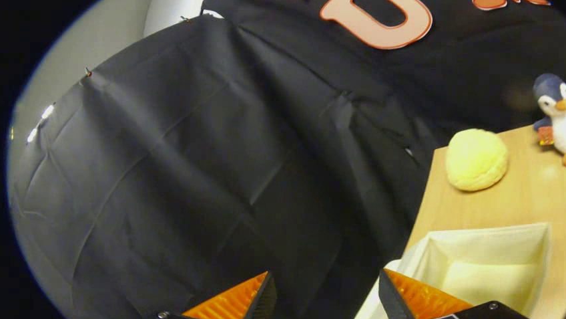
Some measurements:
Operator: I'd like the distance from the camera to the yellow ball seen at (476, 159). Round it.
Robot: 33 centimetres
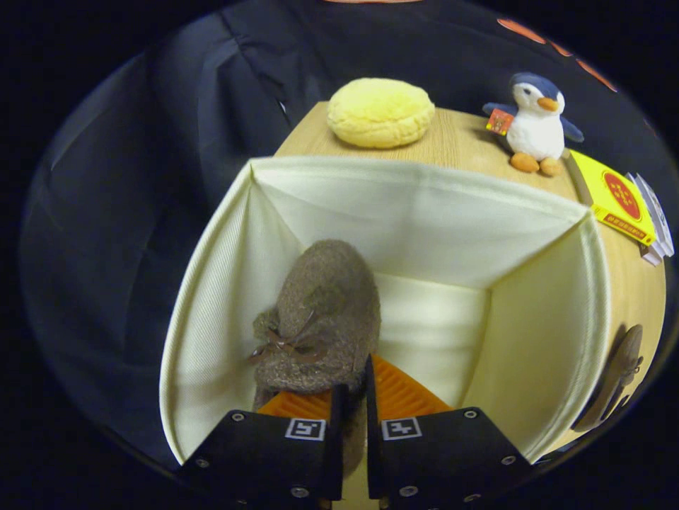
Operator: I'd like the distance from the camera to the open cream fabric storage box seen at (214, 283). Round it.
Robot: 11 centimetres
